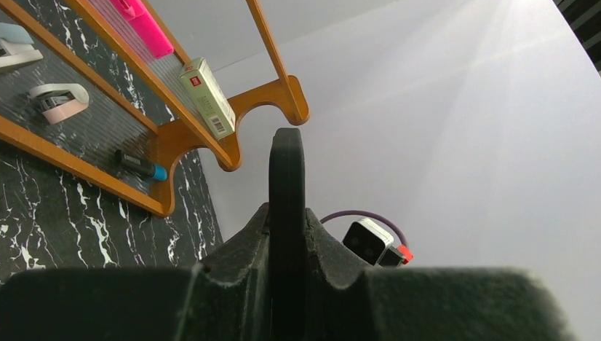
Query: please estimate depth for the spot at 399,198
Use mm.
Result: 773
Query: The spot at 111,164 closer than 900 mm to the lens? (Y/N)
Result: Y
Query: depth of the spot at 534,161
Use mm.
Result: 736
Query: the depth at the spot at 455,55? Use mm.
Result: 796
